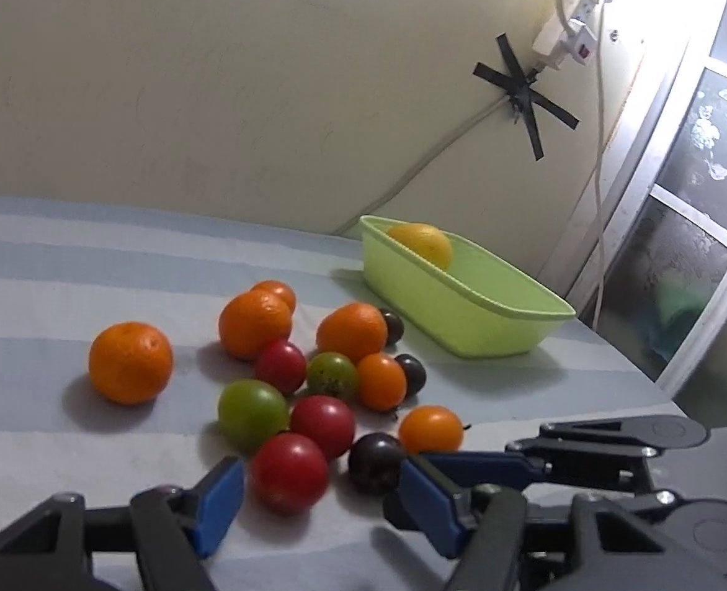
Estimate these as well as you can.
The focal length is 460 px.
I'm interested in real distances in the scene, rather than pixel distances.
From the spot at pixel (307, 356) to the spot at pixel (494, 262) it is 0.29 m.
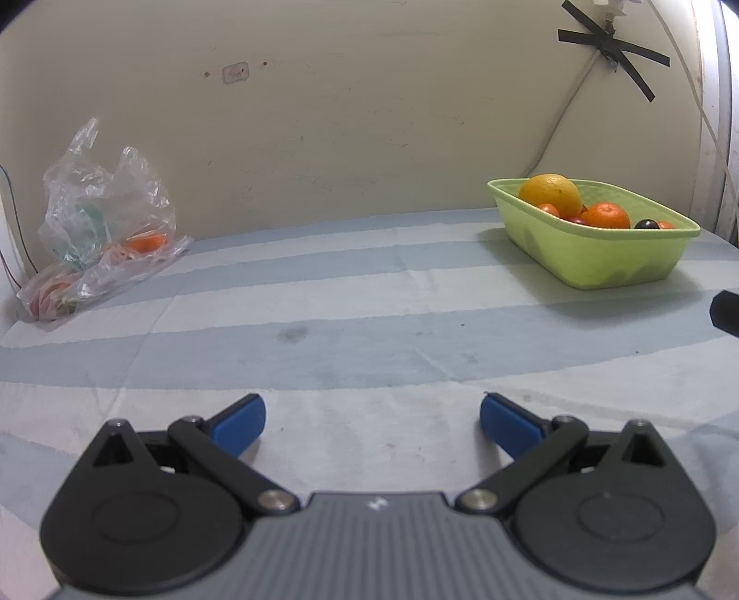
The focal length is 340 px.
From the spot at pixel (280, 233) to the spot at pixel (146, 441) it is 0.36 m.
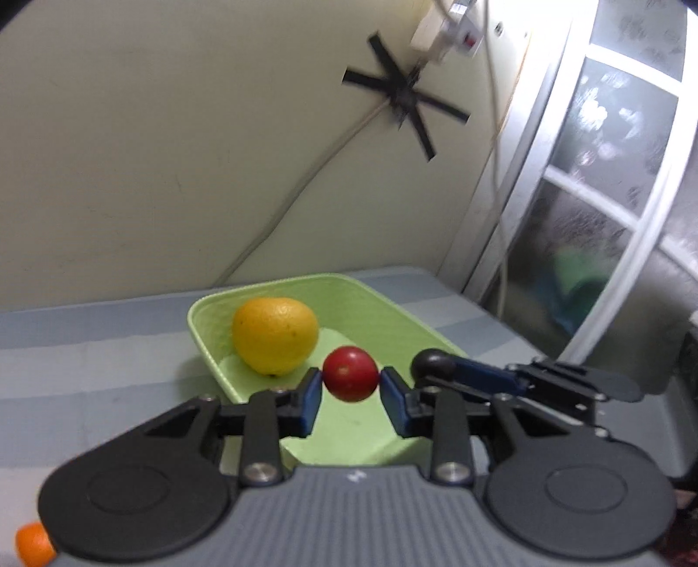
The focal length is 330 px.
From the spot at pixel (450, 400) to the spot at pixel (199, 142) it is 0.29 m.
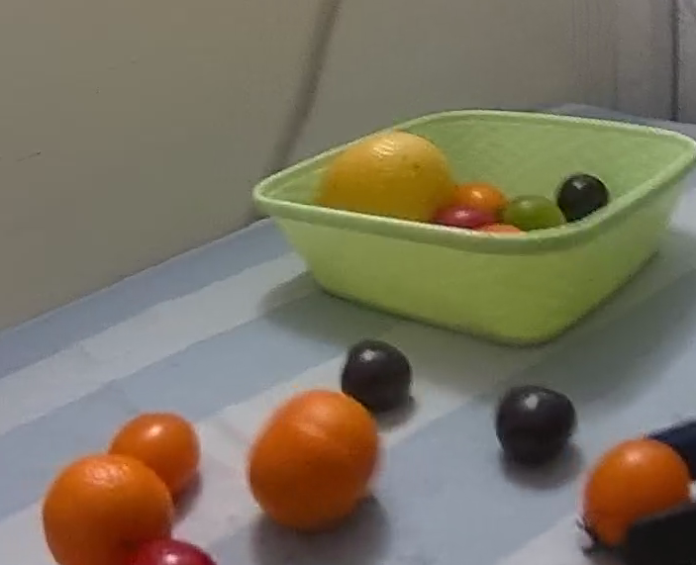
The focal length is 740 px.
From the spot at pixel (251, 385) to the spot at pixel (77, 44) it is 0.23 m.
